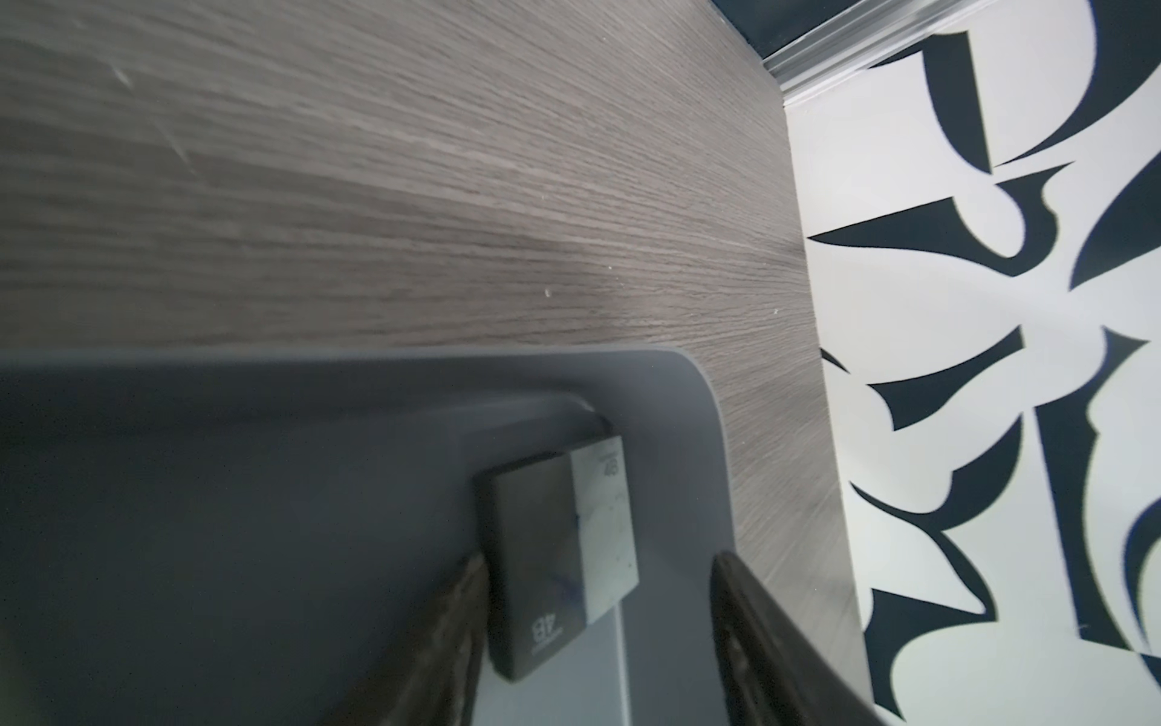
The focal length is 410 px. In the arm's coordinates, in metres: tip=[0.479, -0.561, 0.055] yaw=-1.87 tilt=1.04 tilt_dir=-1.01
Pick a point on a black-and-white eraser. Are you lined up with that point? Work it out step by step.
Black-and-white eraser: at (553, 553)
Going straight down, the gripper lands at: (561, 571)
Offset right in the picture ≈ -0.002 m
Offset up in the picture ≈ 0.004 m
Picture right, in the arm's axes = (cos(yaw), sin(yaw)) = (cos(-1.87), sin(-1.87)) = (-0.295, -0.956)
Picture up, in the arm's axes = (-sin(yaw), cos(yaw)) = (0.956, -0.295)
Move = offset right × picture right + offset up × picture up = -0.002 × (-0.295, -0.956) + 0.004 × (0.956, -0.295) = (0.004, 0.001) m
Goal = tip + move = (0.479, -0.561) + (0.004, 0.001) = (0.483, -0.560) m
Distance to move = √(0.004² + 0.001²) = 0.004 m
Lined up (within 0.02 m)? 0.004 < 0.02, so yes
